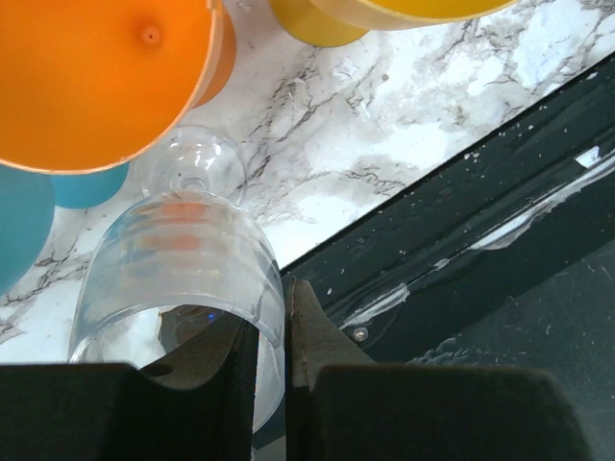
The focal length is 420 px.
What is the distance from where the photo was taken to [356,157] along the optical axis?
278mm

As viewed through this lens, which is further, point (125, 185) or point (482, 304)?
point (482, 304)

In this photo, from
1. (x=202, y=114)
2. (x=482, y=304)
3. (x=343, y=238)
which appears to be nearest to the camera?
(x=202, y=114)

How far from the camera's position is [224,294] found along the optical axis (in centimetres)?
10.7

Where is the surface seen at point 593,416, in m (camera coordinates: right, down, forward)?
(0.261, 0.170, 0.382)

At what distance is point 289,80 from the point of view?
0.842ft

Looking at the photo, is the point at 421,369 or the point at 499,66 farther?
the point at 499,66

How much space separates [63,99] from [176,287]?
0.261ft

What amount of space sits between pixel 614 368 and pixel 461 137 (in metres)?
0.258

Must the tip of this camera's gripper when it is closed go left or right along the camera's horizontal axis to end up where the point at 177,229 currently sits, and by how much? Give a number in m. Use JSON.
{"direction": "left", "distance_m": 0.027}

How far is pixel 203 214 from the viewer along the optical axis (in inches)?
5.07

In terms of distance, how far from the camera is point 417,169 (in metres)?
0.285

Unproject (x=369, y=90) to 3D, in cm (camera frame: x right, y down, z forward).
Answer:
(3.9, -8.8, 26.4)

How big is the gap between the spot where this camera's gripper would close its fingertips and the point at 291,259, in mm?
150

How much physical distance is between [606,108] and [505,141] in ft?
0.230

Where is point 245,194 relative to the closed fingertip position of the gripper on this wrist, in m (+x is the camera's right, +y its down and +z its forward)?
(-0.030, -0.045, 0.130)

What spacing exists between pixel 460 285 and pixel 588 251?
0.100 m

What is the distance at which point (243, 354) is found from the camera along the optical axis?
0.080 meters

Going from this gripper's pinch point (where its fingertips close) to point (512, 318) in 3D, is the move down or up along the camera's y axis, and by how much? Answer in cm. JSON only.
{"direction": "down", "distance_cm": 5.0}

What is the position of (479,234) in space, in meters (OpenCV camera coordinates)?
(0.125, 0.003, 0.307)

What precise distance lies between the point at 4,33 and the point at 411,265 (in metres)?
0.266

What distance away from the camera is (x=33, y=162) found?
0.334 feet

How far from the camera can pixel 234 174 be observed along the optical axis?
273mm

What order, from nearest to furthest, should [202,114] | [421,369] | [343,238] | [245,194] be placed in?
1. [421,369]
2. [202,114]
3. [245,194]
4. [343,238]

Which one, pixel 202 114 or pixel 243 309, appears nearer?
pixel 243 309

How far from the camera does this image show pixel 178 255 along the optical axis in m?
0.113
